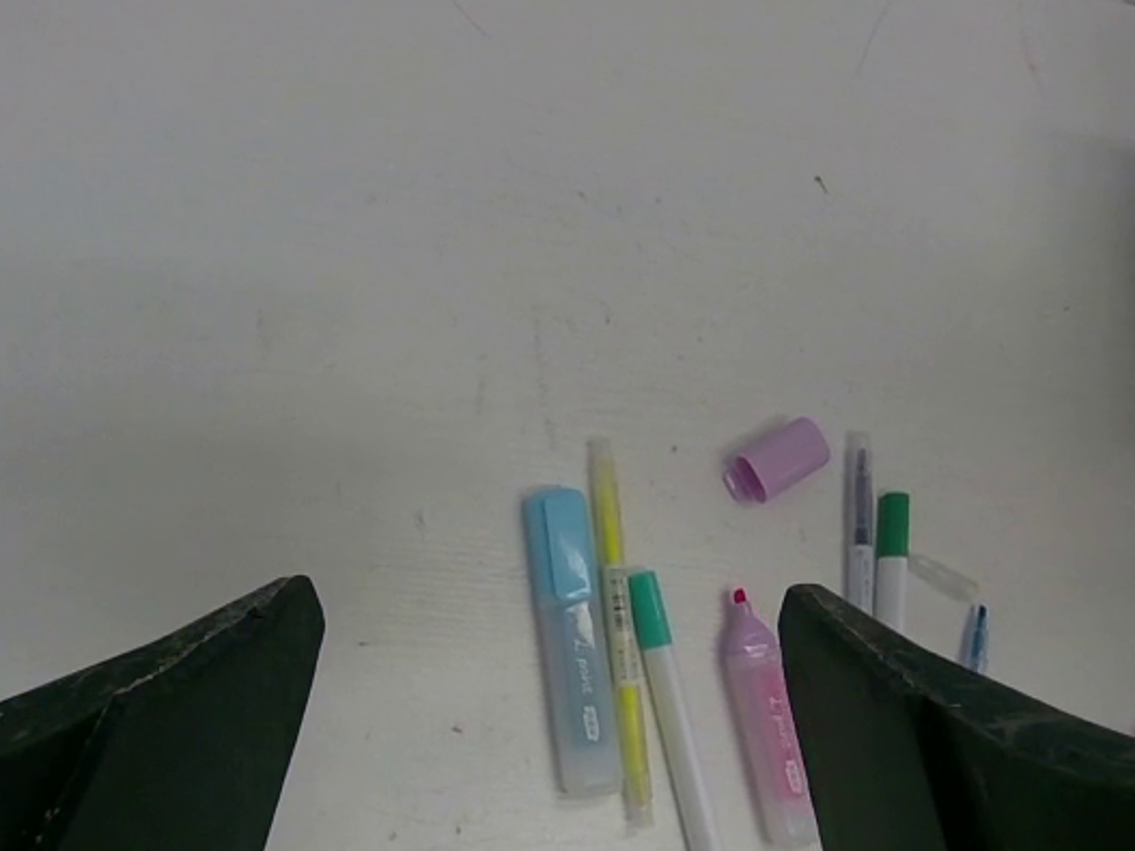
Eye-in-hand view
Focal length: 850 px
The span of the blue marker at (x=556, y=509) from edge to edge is 2.3 centimetres.
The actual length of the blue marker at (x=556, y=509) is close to 11.9 centimetres.
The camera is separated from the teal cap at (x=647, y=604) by 33.9 centimetres.
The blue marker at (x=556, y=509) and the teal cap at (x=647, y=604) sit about 5.3 centimetres from each other.
